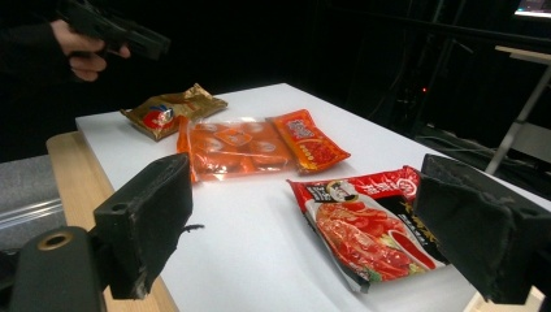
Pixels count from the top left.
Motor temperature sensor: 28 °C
What distance is the red packet at <371, 220> from the camera at, in centimeters? Digits only.
30.2
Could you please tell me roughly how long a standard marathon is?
A standard marathon is about 42.2 kilometres long.
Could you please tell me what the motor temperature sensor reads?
The motor temperature sensor reads 28 °C.
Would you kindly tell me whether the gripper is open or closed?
It is open.
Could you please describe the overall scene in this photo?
Several shiny, colourful food packages are lying on a white tabletop, with the dark jaws of a gripper in the foreground. The background is mostly dark, and a hand holding a black object is visible at the upper left.
Checking: how far is pixel <382, 298> from my camera right now, in centimeters? Digits only.
26.0
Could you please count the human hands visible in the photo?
One hand.
